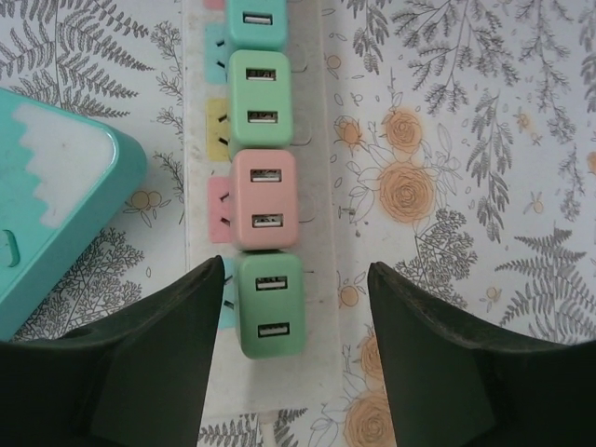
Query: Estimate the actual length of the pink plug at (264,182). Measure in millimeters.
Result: 40 mm
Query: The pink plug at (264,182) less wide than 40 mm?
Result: yep
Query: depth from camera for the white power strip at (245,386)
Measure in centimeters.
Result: 18 cm
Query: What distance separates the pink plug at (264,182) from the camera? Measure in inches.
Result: 6 in
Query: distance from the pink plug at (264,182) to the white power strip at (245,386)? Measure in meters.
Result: 0.10 m
